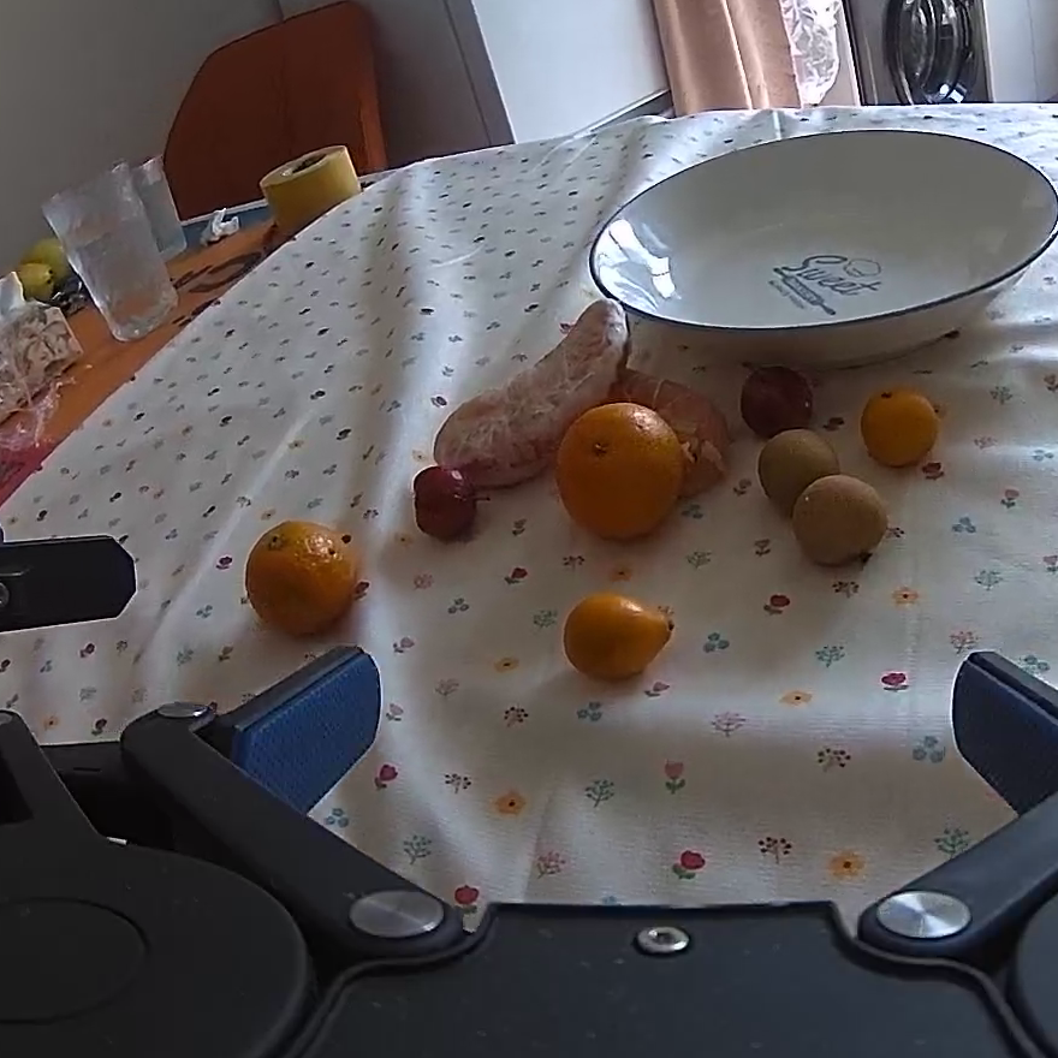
**From the camera's view, the space between the small orange fruit seen at x=616, y=636 and the red fruit seen at x=447, y=500 lies on which side of the small orange fruit seen at x=616, y=636, left or right?
Options: left | right**
left

**Which way, left or right, would the red fruit seen at x=447, y=500 travel in the picture if someone kicked it straight away from the small orange fruit seen at x=616, y=636?
Options: right | left**
left

**A curtain is lowered over the photo from its top edge. Which of the small orange fruit seen at x=616, y=636 or the peeled pomelo wedge gets covered first?
Options: the small orange fruit | the peeled pomelo wedge**
the peeled pomelo wedge

**Looking from the bottom of the picture upward, is the small orange fruit seen at x=616, y=636 seen earlier than the peeled pomelo wedge?
Options: yes | no**
yes

